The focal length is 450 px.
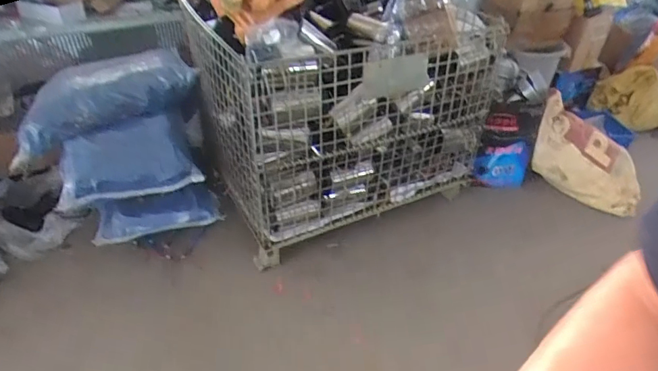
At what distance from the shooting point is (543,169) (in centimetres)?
193.2

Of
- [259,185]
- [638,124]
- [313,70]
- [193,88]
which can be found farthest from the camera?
[638,124]

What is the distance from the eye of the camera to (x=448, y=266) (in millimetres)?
1980

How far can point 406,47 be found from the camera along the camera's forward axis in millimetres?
1422

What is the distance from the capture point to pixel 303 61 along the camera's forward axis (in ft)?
4.152

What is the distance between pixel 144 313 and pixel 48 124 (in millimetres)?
679

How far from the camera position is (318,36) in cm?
135.6

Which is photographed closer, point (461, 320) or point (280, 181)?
point (280, 181)

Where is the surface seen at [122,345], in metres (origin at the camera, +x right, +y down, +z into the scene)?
(-0.646, 0.502, 1.453)

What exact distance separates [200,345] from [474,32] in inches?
55.62

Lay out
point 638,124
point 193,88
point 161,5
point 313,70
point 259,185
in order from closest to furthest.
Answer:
point 313,70 < point 259,185 < point 193,88 < point 161,5 < point 638,124

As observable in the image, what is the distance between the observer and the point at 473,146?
181.7 cm

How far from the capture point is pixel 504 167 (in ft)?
6.409

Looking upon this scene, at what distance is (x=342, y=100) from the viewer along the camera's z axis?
1.389 m

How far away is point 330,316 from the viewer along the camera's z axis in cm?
177.0

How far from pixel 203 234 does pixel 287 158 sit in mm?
545

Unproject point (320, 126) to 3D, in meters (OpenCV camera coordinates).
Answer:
(-0.025, -0.183, 1.409)

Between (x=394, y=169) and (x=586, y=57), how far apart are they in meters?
1.471

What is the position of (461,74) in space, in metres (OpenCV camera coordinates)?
(0.460, -0.385, 1.549)

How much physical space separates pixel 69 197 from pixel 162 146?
324 mm

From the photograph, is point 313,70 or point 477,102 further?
point 477,102

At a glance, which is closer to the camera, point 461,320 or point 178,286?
point 178,286

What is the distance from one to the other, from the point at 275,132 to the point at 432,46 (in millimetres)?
585
